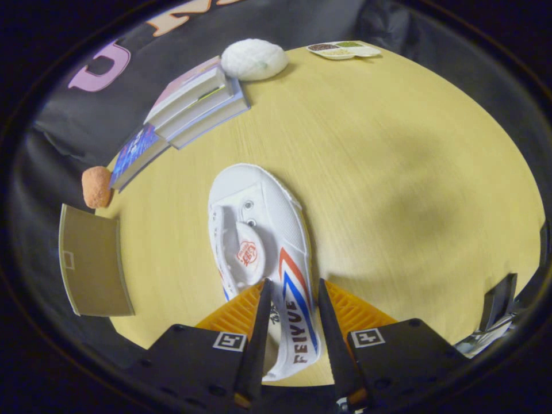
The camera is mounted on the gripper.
Please report the distance between the lens and pixel 310,141. Use millimetres.
=> 213
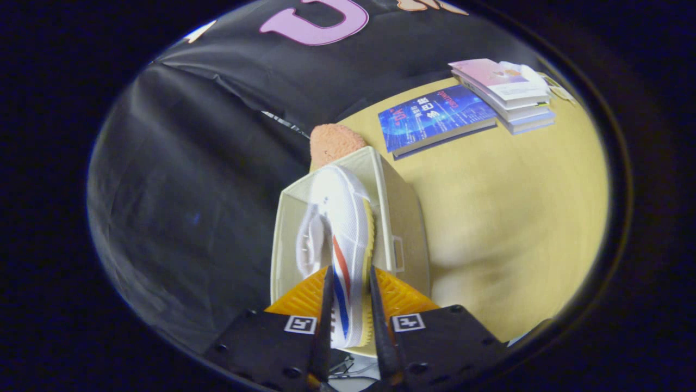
Please report the distance between the lens and pixel 203,231. Use millimetres.
=> 395
